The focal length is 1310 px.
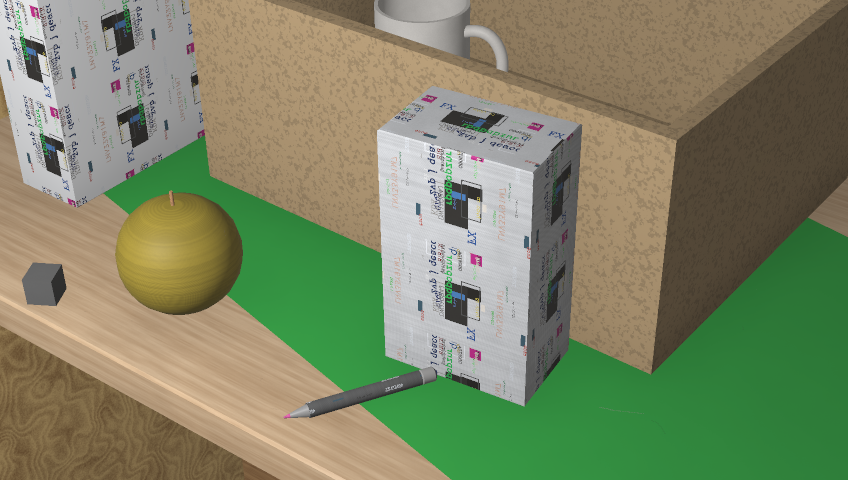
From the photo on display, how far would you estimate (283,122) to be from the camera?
3.110 feet

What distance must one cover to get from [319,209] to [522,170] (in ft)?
0.938

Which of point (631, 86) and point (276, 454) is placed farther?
point (631, 86)

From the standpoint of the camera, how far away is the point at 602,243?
0.804 meters

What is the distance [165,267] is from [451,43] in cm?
33.4

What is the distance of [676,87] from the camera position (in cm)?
107.1

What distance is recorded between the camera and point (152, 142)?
1043 millimetres

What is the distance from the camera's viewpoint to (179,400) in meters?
0.824

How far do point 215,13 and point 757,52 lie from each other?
0.412m

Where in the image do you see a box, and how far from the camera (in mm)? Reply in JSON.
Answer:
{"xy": [478, 240], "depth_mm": 755}

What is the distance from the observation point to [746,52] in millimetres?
1014

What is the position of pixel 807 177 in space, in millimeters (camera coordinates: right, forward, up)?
(276, 942, 45)

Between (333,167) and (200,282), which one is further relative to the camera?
(333,167)

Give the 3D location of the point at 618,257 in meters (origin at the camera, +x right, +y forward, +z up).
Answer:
(0.119, 0.801, -0.011)

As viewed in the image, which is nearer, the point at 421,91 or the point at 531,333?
the point at 531,333

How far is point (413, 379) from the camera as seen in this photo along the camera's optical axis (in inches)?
32.10

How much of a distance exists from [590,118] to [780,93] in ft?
0.499

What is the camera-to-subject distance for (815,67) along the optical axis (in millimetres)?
875
